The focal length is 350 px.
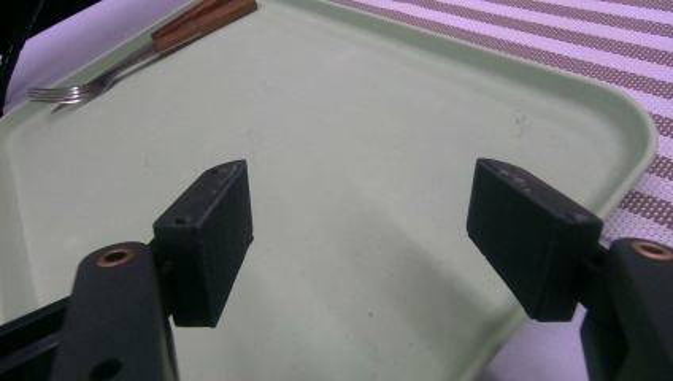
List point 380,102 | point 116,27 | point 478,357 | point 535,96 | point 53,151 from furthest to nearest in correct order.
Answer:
point 116,27 → point 53,151 → point 380,102 → point 535,96 → point 478,357

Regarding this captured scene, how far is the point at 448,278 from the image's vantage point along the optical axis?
0.129 meters

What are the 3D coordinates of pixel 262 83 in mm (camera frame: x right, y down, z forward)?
(-51, -75, 240)

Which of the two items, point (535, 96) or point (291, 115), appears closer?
point (535, 96)

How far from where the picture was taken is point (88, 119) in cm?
27.2

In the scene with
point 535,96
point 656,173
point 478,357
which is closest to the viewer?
point 478,357

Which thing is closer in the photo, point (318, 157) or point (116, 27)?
point (318, 157)

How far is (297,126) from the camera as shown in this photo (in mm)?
204

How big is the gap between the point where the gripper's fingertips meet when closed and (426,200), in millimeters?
51

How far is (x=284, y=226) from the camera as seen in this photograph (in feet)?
0.537

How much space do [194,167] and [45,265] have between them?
95 mm

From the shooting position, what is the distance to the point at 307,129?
0.657ft

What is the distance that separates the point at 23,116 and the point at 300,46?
24.5cm

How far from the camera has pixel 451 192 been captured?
151mm

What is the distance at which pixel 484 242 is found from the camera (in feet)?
0.318

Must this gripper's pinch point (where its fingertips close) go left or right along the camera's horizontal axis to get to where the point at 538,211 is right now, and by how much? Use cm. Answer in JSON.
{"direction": "right", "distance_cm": 3.5}

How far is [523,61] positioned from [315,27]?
6.18 inches

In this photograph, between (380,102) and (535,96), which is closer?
(535,96)

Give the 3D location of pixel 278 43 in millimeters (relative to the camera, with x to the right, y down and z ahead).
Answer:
(-45, -114, 267)

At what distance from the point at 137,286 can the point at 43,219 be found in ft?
0.691

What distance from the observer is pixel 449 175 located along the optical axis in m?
0.157

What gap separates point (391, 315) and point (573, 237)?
0.074 meters

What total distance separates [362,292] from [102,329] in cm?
9.6

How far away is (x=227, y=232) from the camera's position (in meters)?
0.085

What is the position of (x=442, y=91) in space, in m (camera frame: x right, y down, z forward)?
(0.059, -0.055, 0.191)

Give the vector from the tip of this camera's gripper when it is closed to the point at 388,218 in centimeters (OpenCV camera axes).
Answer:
(1.4, 0.6, 3.9)

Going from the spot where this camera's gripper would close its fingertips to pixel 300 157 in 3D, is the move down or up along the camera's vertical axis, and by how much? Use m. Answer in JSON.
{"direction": "up", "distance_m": 0.024}
